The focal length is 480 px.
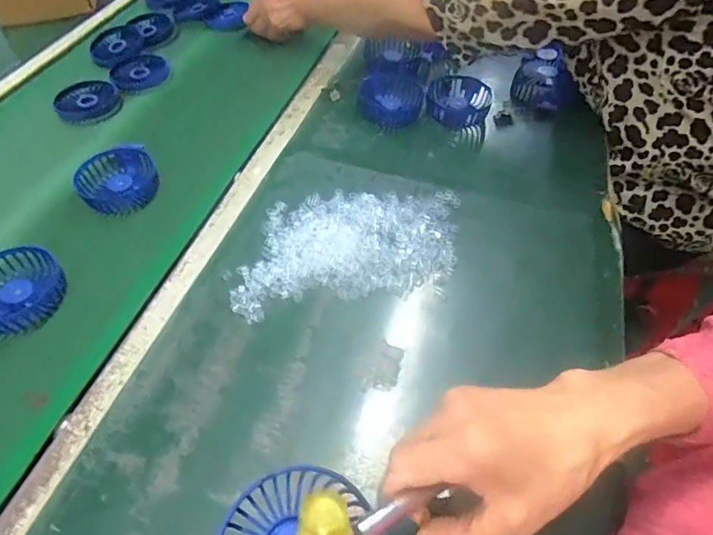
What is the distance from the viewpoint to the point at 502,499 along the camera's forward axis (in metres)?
0.247

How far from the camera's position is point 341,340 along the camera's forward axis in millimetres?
438

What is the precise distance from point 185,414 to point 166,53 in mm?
576

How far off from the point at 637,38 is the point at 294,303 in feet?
1.621

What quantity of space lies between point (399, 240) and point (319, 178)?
0.446ft

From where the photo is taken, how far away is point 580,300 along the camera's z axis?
479 millimetres

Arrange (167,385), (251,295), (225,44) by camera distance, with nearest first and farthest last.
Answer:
(167,385) < (251,295) < (225,44)

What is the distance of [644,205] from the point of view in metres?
0.657

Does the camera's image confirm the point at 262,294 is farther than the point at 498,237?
No

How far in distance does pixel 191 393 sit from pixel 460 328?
0.820 ft

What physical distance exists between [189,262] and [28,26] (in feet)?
2.098

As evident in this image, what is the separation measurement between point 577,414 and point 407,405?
6.34 inches

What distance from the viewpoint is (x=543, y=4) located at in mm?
511

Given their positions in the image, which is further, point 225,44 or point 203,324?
point 225,44

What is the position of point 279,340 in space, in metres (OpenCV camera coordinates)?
(-0.070, 0.067, 0.437)

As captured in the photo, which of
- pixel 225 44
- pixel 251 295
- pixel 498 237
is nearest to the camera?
pixel 251 295

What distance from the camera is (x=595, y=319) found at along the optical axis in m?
0.463

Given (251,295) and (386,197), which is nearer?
(251,295)

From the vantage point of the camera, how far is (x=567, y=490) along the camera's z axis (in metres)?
0.247

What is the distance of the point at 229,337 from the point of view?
44.0 cm

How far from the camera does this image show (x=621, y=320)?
0.455 metres

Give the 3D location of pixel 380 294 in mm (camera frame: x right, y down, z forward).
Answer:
(23, 27, 467)

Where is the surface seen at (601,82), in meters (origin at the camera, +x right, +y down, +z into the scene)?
(0.311, -0.234, 0.597)
